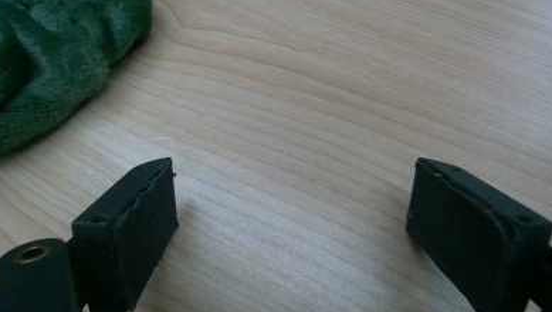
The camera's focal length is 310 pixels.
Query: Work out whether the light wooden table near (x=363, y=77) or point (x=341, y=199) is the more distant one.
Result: the light wooden table near (x=363, y=77)
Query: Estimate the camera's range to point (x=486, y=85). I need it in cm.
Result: 13.3 cm
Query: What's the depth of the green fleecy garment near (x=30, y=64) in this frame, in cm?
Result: 10.9 cm
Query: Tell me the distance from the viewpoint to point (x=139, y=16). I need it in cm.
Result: 13.1 cm
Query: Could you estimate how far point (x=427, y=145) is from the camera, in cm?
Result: 11.7 cm
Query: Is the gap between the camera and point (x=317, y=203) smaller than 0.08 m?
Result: no
